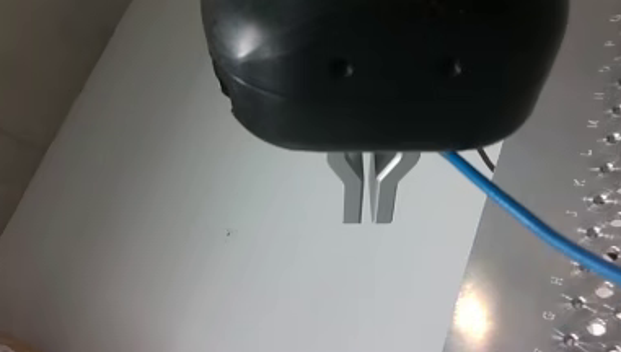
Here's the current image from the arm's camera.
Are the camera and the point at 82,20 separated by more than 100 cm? Yes
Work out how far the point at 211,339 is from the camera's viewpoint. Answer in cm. 122.7
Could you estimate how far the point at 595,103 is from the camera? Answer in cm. 29.9
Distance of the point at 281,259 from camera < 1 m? No
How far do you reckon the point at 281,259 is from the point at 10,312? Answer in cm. 113.0
